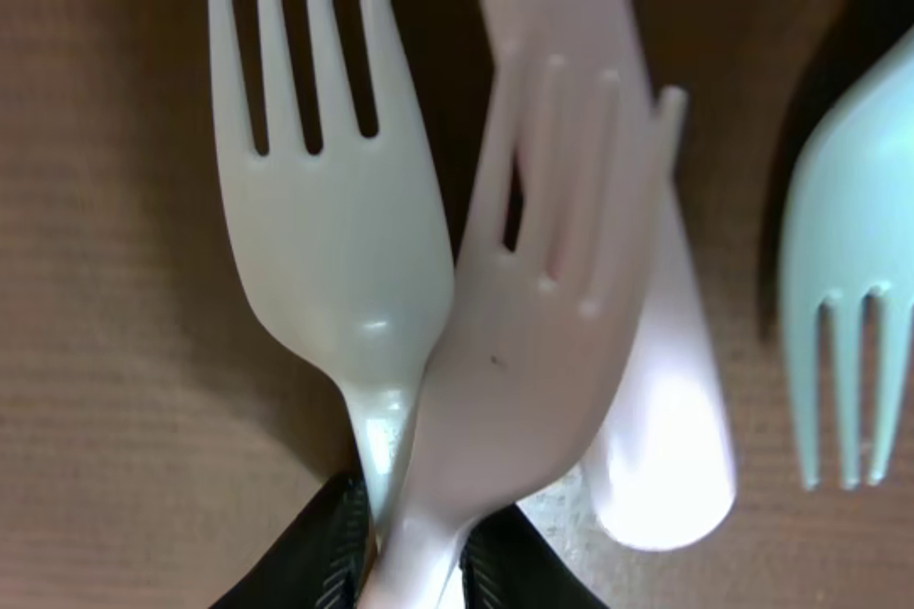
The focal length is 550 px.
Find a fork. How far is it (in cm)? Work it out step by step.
Position in the image: (335, 219)
Opposite edges: (238, 274), (446, 235)
Size in pixels = sqrt((446 - 238)^2 + (274 - 235)^2) = 212 px
Real size ≈ 2.7 cm
Depth = focal length * real size / size in pixels = 550 * 2.7 / 212 = 7.0 cm
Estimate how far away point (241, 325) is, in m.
0.08
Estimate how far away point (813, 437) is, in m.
0.09
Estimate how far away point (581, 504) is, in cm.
9.6
